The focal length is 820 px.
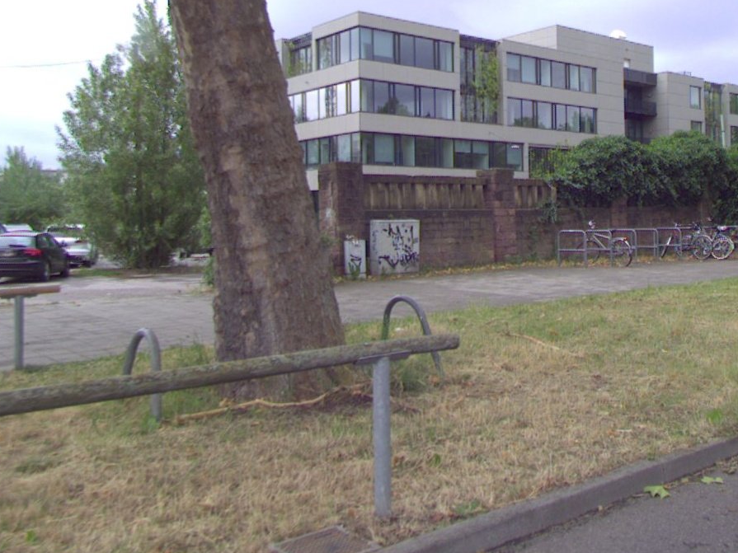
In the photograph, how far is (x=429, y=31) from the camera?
62.4 m

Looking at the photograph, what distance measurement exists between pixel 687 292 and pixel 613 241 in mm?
6555

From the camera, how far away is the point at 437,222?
19073 mm

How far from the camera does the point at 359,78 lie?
59160mm

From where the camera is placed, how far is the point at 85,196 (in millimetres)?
27298

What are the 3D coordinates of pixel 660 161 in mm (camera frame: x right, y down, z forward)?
(8831, -3292, 23906)

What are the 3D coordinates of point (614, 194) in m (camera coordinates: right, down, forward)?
(7.00, -2.21, 22.66)

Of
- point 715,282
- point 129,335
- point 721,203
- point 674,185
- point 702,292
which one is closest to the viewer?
point 129,335

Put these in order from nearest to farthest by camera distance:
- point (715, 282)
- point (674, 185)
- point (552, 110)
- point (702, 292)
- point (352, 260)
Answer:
point (702, 292) → point (715, 282) → point (352, 260) → point (674, 185) → point (552, 110)

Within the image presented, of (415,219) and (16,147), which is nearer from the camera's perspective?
(415,219)

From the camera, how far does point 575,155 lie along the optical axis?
2259 cm

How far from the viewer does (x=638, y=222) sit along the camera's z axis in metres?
23.7

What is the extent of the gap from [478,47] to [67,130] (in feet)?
147

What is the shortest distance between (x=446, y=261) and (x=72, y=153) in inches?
579

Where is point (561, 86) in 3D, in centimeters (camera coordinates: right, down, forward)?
(1754, -1649, 7177)

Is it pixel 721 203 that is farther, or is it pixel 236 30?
pixel 721 203

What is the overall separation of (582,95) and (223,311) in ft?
238

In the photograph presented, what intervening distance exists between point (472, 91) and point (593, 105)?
15049mm

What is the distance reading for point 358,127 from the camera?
59174 mm

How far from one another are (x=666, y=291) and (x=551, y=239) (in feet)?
25.9

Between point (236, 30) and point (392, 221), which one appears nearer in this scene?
point (236, 30)

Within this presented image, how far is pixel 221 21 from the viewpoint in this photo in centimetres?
570

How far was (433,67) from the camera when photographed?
6319 cm
